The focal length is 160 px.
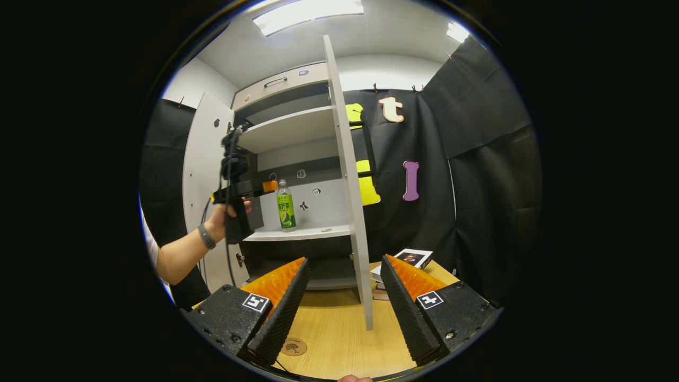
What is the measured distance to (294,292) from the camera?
96 mm

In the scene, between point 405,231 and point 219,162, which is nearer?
point 219,162

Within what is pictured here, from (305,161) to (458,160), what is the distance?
0.91 m

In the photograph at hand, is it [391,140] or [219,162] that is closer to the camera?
[219,162]

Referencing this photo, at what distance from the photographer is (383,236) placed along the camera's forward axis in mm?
920

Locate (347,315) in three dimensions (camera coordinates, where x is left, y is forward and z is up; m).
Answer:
(-0.025, 0.388, -0.411)

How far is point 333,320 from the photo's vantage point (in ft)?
1.20

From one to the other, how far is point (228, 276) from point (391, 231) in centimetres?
89.8

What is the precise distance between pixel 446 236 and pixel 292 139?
3.790 feet

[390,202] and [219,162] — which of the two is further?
[390,202]

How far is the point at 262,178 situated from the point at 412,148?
879 mm

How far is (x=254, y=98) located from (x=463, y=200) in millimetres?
1299

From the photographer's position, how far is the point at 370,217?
2.982 ft

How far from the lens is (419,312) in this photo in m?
0.06

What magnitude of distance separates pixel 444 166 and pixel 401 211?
460 millimetres

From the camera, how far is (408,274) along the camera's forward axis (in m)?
0.11

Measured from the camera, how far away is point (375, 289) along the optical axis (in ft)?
1.67

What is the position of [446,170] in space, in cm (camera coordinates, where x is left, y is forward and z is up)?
(-70.8, 85.7, 24.9)

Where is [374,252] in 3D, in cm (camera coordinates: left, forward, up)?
(-21.3, 92.8, -33.6)

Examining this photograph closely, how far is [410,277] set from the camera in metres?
0.10

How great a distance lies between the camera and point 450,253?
0.91 metres
